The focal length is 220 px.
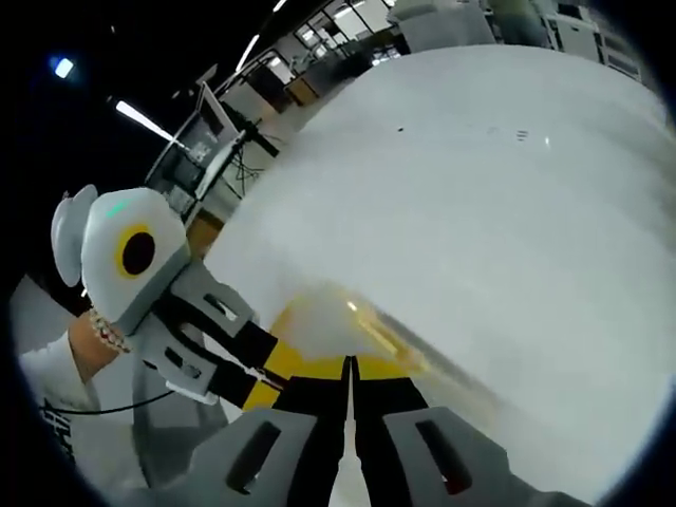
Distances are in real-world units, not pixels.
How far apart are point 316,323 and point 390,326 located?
95 millimetres

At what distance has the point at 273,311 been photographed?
31.3 centimetres

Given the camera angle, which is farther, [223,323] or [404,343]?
[404,343]

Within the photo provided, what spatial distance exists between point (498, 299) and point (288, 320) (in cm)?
24.6

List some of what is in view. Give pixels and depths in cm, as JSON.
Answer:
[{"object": "white table", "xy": [475, 190], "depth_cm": 21.2}, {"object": "yellow latch", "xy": [378, 332], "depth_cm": 20.7}, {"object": "container", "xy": [338, 317], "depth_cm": 24.2}]

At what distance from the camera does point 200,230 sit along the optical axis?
1.587 m

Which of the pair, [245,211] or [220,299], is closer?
[220,299]

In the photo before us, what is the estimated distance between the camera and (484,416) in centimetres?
11.5

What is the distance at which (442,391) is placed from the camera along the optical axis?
147 mm

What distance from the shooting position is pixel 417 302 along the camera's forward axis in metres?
0.199

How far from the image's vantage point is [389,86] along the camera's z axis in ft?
1.643

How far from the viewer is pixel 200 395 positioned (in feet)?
0.284

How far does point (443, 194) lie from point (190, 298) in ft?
0.861

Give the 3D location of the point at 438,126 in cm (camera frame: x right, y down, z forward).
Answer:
(14.9, -21.2, 29.7)

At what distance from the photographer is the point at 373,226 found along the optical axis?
0.275 m

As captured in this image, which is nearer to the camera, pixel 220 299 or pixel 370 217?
pixel 220 299

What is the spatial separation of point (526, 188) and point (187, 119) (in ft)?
20.200

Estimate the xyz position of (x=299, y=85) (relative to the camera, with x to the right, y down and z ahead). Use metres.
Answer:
(-1.112, -4.031, 4.035)
